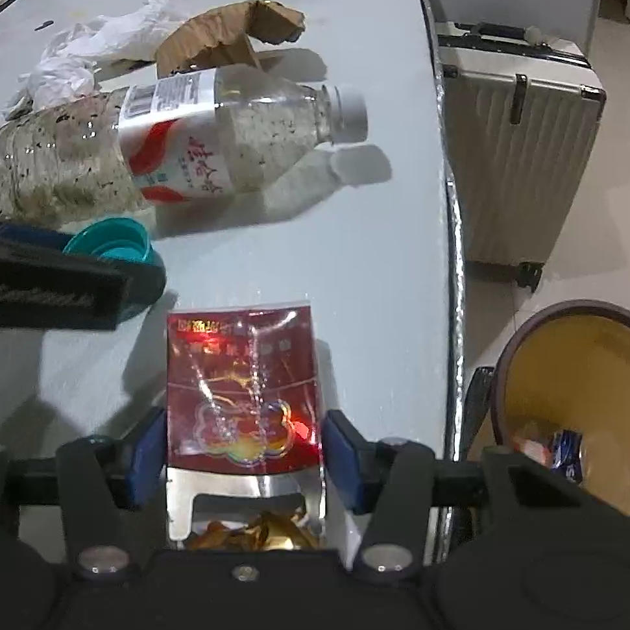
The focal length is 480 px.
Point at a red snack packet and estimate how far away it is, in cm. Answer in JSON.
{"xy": [240, 370], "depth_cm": 13.8}
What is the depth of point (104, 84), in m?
0.375
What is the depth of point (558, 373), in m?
0.509
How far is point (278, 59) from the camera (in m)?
0.340
